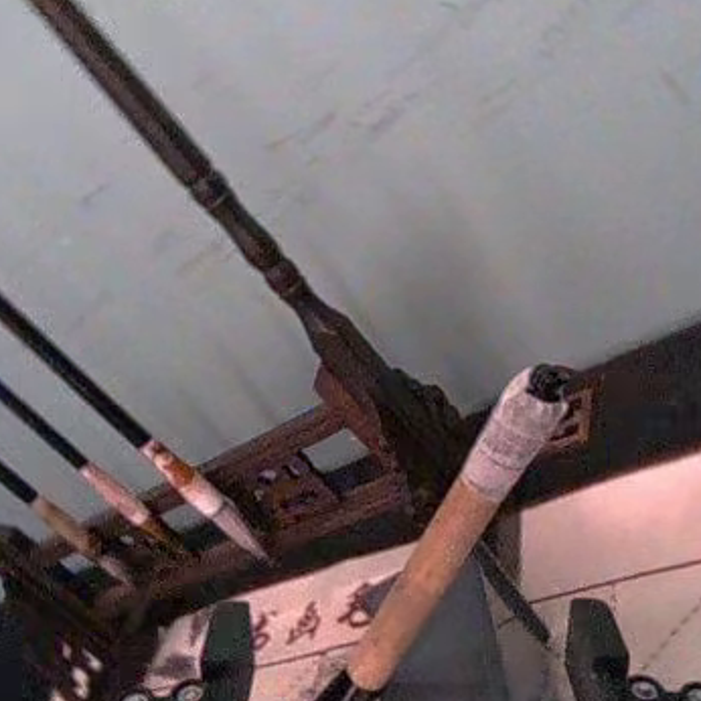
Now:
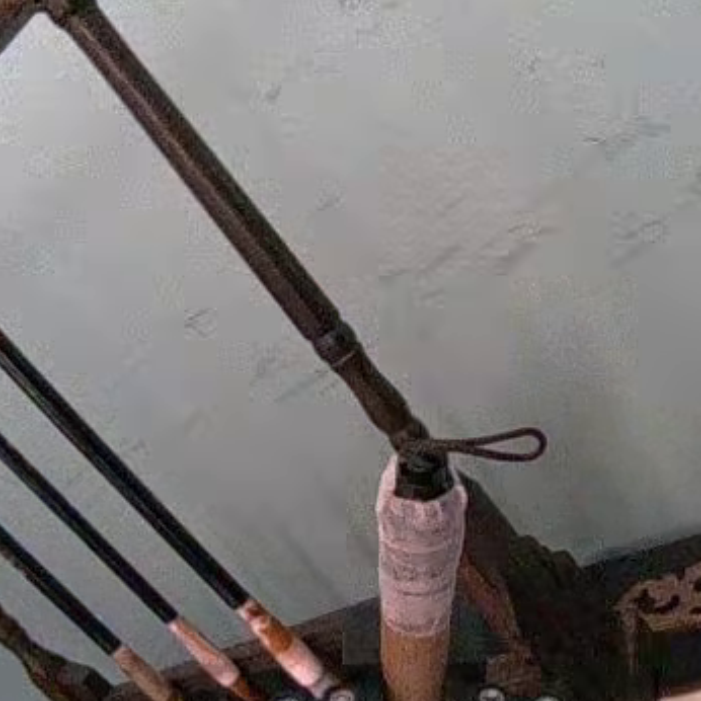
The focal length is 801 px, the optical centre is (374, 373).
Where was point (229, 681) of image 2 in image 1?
[141, 520]
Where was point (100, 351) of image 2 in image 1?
[2, 233]
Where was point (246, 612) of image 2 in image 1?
[149, 451]
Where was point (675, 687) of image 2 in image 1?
[533, 499]
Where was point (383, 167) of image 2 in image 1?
[259, 36]
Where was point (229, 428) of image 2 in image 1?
[134, 303]
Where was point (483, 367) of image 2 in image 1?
[364, 230]
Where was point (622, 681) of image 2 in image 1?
hidden
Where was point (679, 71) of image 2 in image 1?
out of view
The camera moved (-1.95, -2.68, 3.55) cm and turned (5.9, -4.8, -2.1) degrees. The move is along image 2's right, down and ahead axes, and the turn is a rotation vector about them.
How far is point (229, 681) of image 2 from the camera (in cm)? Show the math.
Same point in image 1: (141, 520)
Lens distortion: small
With the camera's turn undone = (141, 520) rotated by (-5.9, 4.8, 2.1) degrees = (201, 596)
Disparity in y = 596 - 681 = -85 px
Pixels from centre = 596 - 373 = 223 px
Depth = (focal length · move down - pixels from centre · move ahead) / disparity = (801 · (-2.68) - 223 · 3.55) / (-85) = (-2146.68 - 791.65) / (-85) = -2938.33 / (-85) = 34.6 cm
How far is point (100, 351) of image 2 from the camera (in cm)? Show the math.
Same point in image 1: (2, 233)
Lens distortion: small
With the camera's turn undone = (2, 233) rotated by (-5.9, 4.8, 2.1) degrees = (89, 308)
Disparity in y = 308 - 351 = -43 px
Pixels from centre = 308 - 373 = -65 px
Depth = (focal length · move down - pixels from centre · move ahead) / disparity = (801 · (-2.68) - (-65) · 3.55) / (-43) = (-2146.68 - (-230.75)) / (-43) = -1915.93 / (-43) = 44.6 cm
